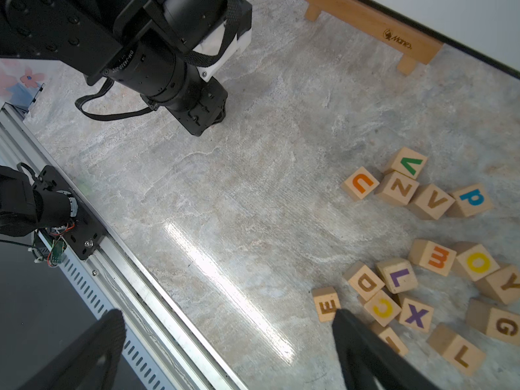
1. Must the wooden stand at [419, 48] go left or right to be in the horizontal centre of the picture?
left
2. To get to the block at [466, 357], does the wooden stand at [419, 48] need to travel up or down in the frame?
down
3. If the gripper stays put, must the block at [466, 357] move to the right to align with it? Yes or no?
no
